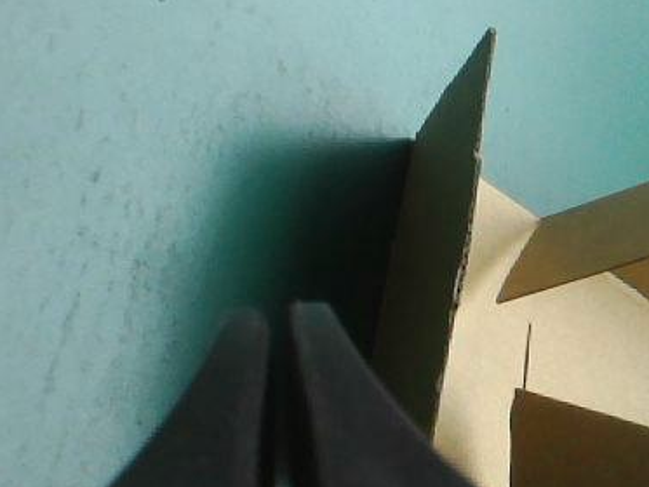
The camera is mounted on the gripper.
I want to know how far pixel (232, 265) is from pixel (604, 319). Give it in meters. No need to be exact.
0.25
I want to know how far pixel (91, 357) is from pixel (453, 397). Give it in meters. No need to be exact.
0.19
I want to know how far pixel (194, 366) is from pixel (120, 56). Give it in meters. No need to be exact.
0.12
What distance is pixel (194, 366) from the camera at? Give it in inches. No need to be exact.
13
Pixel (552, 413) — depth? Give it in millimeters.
414
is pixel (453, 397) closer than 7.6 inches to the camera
nope
